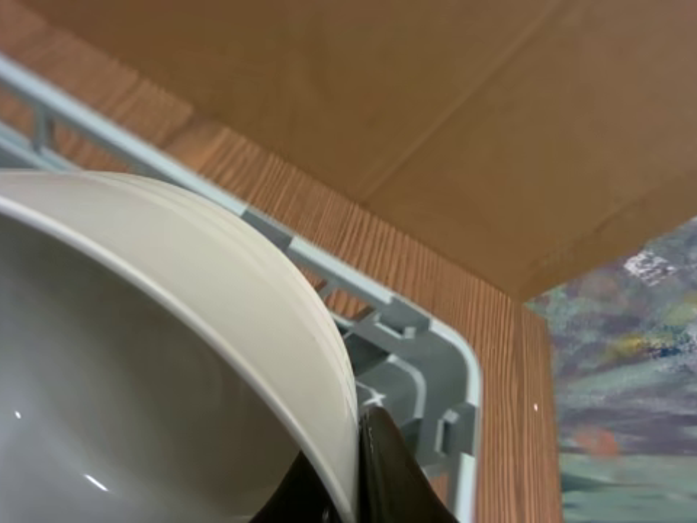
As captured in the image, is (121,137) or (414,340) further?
(414,340)

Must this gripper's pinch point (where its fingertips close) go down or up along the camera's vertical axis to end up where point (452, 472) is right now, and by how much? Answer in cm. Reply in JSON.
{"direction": "down", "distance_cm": 7.2}

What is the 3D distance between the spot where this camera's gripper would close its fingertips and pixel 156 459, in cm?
5.9

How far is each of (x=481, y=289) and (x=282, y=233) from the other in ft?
0.946

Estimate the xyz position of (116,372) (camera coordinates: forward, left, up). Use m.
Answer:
(0.117, 0.057, -0.028)

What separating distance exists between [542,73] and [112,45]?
32.6cm

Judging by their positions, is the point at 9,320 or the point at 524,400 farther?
the point at 524,400

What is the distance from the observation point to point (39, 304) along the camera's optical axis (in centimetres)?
10.9

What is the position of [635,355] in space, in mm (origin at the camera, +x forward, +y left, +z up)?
(535, -331, -108)

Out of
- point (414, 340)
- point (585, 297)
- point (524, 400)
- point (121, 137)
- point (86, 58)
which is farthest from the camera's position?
point (585, 297)

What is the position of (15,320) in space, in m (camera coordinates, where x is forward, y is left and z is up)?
(0.109, 0.077, -0.014)

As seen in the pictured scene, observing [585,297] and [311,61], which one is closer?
[311,61]

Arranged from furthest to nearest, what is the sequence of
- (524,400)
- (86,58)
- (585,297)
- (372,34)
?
(585,297) → (524,400) → (86,58) → (372,34)

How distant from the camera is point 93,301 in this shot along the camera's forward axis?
10.9cm

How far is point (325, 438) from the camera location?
2.67 inches

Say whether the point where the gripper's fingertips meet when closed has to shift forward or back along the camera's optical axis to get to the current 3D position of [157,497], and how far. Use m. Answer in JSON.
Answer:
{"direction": "forward", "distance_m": 0.025}

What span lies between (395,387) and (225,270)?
24.7cm

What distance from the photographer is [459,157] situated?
0.378 metres

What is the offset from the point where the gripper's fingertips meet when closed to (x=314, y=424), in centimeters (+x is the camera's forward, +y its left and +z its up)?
(-2.8, 0.6, 1.1)

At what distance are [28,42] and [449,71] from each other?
0.314 meters

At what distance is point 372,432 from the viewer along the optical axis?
8.0 centimetres

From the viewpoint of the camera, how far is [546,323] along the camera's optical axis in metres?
0.506

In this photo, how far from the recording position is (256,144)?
1.357 feet

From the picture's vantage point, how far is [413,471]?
2.61 inches

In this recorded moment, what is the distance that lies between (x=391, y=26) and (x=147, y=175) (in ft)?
0.630

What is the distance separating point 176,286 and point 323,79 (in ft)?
1.067

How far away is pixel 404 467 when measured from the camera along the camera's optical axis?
6.7cm
